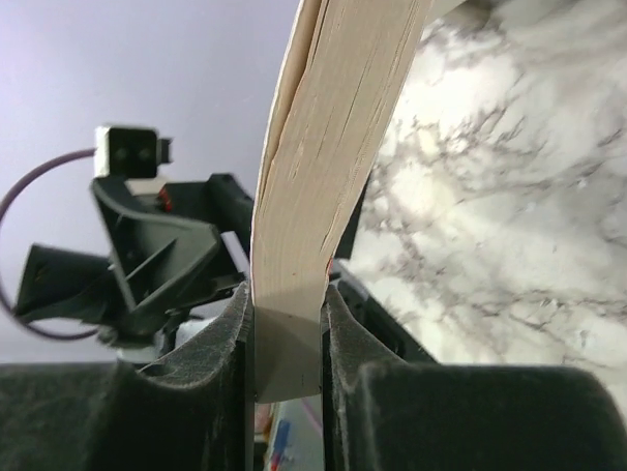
Prompt: Work out how far pixel (543, 273) is from the camera's viewpoint.
(a) 464 mm
(b) 269 mm
Response: (b) 269 mm

Prompt: distance from camera to pixel (6, 101)?
(a) 61 mm
(b) 131 mm
(c) 281 mm
(d) 600 mm
Response: (d) 600 mm

Prompt: Pick the nearer of pixel (419, 278) and pixel (282, 263).
(a) pixel (419, 278)
(b) pixel (282, 263)
Response: (b) pixel (282, 263)

Prompt: How far back from the lens is pixel (367, 48)?
(a) 98 mm
(b) 415 mm
(c) 47 mm
(d) 201 mm
Response: (a) 98 mm

Prompt: In the actual world, pixel (543, 273) is how far from pixel (367, 48)?
(a) 233 mm
(b) 1029 mm
(c) 489 mm
(d) 2162 mm
Response: (a) 233 mm

Prompt: From the camera, how far is pixel (534, 387)?
(a) 3 mm
(b) 33 mm
(c) 15 mm
(d) 7 mm
Response: (b) 33 mm

Prompt: Estimate the camera's range to pixel (606, 131).
(a) 239 mm
(b) 146 mm
Response: (a) 239 mm

Prompt: Straight-line distance, pixel (419, 278) to pixel (282, 263)?
(a) 1022 mm
(b) 322 mm
(c) 574 mm
Response: (b) 322 mm

